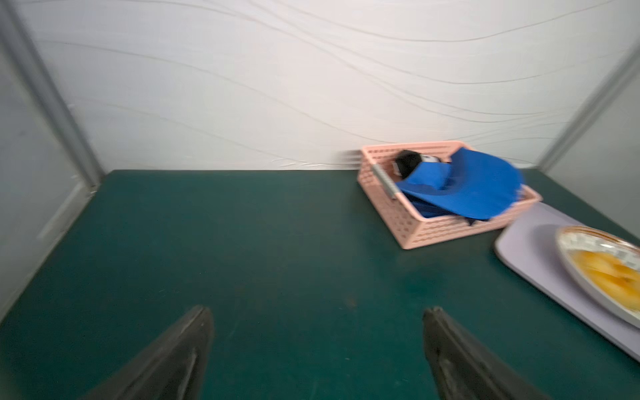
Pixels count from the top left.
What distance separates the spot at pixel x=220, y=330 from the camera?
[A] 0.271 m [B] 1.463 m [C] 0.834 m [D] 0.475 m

[A] 0.271 m

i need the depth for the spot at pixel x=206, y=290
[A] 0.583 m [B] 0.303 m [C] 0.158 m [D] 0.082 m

[B] 0.303 m

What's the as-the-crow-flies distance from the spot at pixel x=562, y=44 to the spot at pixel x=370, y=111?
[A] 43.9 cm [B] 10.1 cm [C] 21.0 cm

[A] 43.9 cm

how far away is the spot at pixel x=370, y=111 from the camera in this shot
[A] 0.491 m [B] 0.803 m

[A] 0.491 m

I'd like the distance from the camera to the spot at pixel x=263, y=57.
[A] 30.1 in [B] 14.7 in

[B] 14.7 in

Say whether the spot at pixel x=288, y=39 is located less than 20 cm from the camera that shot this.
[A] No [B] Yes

[A] No

